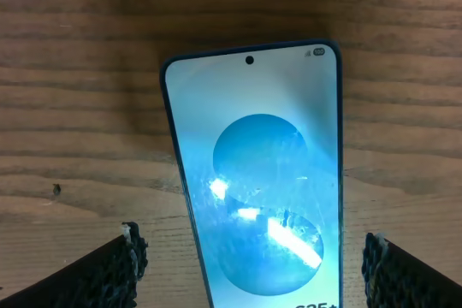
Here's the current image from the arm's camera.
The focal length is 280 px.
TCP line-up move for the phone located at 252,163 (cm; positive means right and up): (-0.1, 1.3)
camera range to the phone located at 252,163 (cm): 12.7
